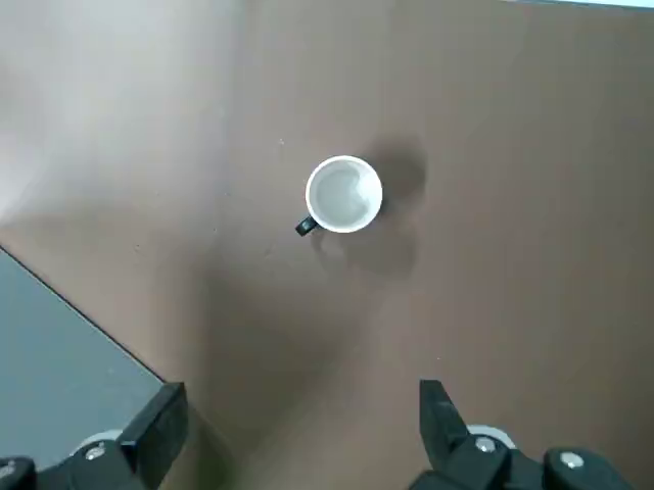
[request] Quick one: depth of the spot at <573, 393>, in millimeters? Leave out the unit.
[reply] 609
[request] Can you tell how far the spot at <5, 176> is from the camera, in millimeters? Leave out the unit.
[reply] 570
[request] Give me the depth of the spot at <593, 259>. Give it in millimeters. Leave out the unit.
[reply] 589
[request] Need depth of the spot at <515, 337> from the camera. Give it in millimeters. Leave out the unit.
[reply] 600
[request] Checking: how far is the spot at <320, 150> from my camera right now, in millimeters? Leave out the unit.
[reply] 571
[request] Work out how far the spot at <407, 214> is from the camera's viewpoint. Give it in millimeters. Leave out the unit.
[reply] 581
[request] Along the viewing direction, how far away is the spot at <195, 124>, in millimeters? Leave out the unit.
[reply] 565
